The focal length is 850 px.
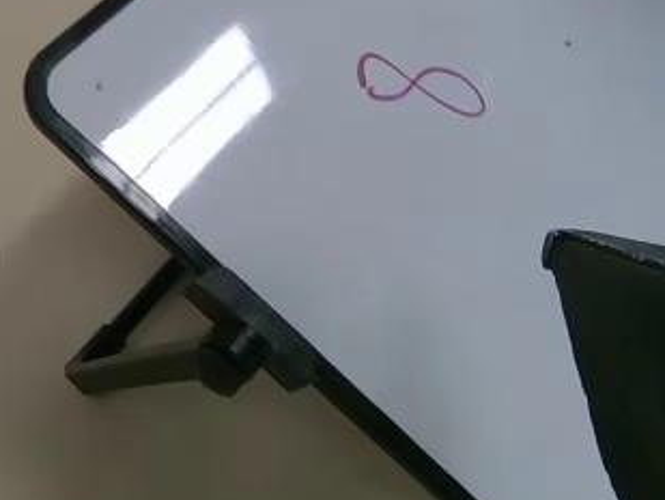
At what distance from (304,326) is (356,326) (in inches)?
0.50

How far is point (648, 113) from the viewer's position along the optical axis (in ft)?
0.86

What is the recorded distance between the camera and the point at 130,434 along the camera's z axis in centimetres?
25.7

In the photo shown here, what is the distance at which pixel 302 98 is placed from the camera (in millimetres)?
206

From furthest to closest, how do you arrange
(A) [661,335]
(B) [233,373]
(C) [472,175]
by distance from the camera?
(C) [472,175] → (B) [233,373] → (A) [661,335]

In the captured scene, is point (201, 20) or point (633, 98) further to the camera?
point (633, 98)

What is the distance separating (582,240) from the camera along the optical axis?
10.5 centimetres

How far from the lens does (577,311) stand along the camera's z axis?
0.11 metres

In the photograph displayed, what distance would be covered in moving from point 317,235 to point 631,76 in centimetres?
12.1

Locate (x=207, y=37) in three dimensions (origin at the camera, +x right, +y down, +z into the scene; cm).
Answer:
(-3.0, -5.1, 19.9)

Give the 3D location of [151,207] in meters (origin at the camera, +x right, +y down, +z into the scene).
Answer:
(-0.039, -0.009, 0.181)

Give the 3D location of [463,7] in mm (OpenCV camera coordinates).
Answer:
(36, -68, 240)

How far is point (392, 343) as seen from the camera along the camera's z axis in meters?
0.20

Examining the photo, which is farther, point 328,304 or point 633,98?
point 633,98

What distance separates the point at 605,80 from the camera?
0.843ft

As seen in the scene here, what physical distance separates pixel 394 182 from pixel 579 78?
76 mm

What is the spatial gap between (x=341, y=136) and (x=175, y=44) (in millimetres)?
46

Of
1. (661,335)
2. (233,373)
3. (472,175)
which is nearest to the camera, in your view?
(661,335)

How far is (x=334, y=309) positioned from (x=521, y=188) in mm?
66

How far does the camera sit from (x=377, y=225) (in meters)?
0.21

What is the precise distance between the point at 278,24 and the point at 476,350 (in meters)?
0.09

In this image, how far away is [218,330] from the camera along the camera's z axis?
0.585ft

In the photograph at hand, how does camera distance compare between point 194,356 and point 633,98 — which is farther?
point 633,98
